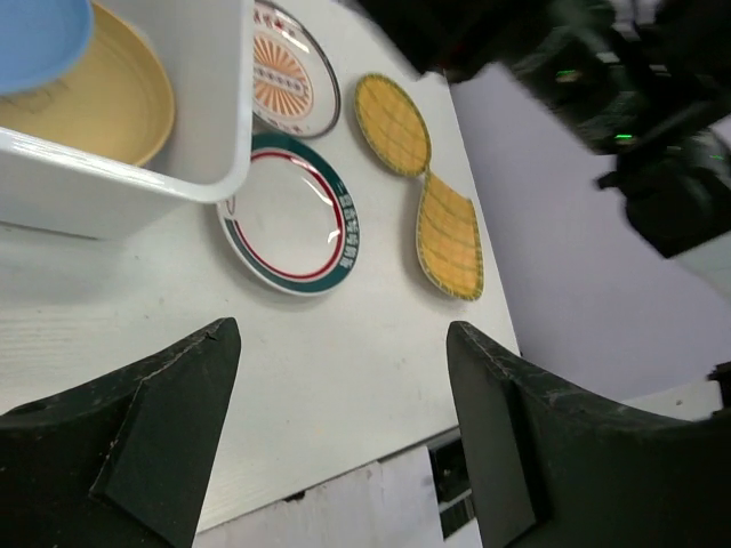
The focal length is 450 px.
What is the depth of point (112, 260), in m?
0.389
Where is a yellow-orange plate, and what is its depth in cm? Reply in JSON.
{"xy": [392, 125], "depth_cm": 74.1}
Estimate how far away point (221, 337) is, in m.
0.131
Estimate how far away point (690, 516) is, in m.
0.044
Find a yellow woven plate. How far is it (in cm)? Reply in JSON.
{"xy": [448, 231], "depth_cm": 75.2}
